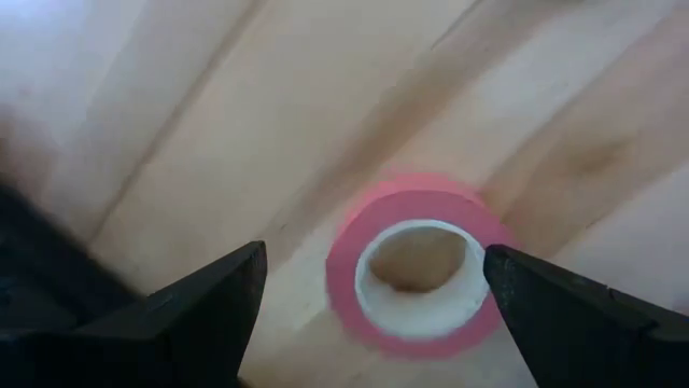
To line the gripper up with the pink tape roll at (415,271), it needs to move 0.02 metres right.
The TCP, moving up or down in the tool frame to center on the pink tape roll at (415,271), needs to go 0.02 metres down.
